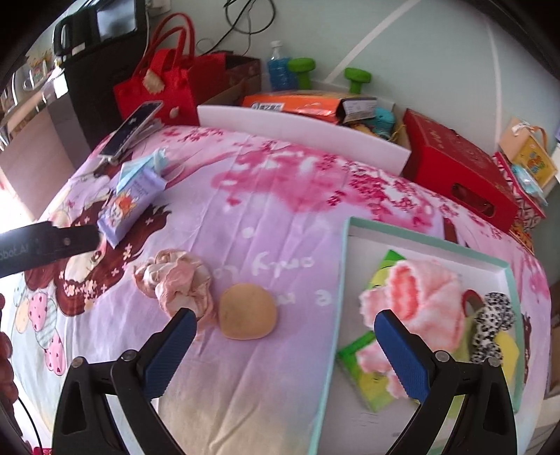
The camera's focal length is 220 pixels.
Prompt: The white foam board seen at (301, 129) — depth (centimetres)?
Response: 33.0 cm.

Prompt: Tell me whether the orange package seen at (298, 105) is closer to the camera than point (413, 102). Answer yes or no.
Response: Yes.

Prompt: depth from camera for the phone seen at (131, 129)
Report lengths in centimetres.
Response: 29.9 cm.

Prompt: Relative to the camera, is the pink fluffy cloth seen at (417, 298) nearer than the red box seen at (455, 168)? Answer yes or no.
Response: Yes.

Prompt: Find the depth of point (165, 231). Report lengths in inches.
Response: 8.7 in.

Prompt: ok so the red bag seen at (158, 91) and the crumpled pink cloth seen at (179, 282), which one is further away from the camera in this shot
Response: The red bag.

